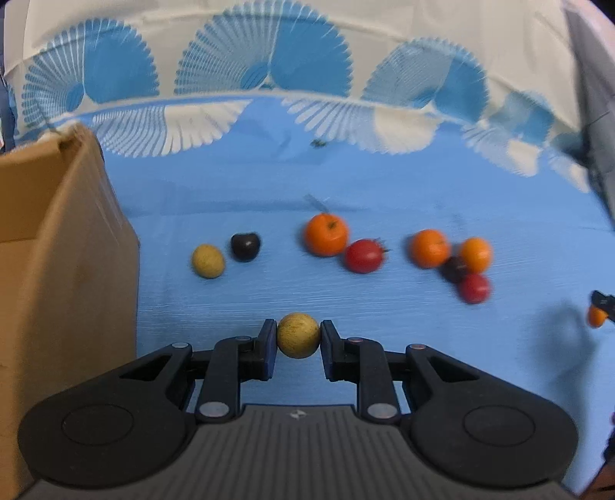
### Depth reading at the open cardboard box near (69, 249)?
It's roughly 0.113 meters from the lens.

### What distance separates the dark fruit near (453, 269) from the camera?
Roughly 0.248 meters.

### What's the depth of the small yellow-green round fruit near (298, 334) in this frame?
Somewhere near 0.128 meters.

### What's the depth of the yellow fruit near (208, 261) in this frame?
Depth: 0.223 meters.

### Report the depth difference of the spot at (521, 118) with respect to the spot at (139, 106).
0.110 meters behind.

